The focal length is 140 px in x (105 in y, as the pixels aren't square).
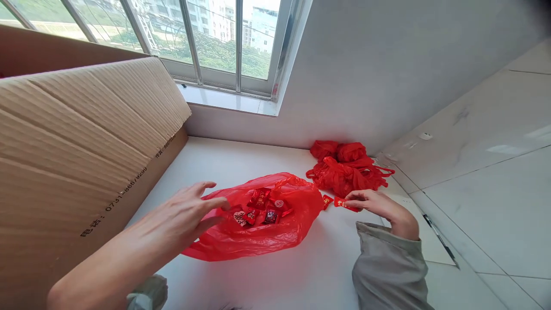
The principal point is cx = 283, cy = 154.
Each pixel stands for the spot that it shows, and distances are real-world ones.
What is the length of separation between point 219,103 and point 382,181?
705 mm

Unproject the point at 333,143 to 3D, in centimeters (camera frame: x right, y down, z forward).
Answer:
(19.2, -5.9, 52.6)

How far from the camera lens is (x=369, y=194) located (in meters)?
0.293

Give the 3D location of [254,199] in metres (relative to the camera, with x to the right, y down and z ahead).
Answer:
(-0.074, 0.146, 0.338)

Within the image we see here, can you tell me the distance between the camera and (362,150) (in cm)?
49.9

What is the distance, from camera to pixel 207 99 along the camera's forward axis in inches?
20.66

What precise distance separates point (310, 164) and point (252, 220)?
13.50 inches

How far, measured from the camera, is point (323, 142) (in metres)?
0.519

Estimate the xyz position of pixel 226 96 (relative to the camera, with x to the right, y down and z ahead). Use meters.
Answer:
(-0.219, -0.290, 0.511)

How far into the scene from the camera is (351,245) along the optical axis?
1.188 ft

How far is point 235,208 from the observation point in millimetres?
317

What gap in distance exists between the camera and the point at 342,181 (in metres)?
0.397

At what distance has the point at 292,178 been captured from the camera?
24.4 centimetres

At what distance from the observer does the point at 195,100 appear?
0.525 m
